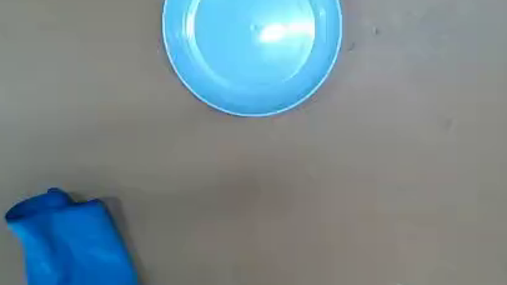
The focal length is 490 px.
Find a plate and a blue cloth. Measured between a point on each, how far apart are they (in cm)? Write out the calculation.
Plate: pixel (251, 16), depth ≈ 54.3 cm
Blue cloth: pixel (79, 264), depth ≈ 57.1 cm
Gap across the image ≈ 35.4 cm
Depth gap = 57.1 - 54.3 = 2.8 cm
Distance = sqrt(gap across the image^2 + depth gap^2) = sqrt(35.4^2 + 2.8^2) = 35.5 cm
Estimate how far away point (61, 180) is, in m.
0.58
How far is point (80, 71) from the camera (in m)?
0.56
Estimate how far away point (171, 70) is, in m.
0.56
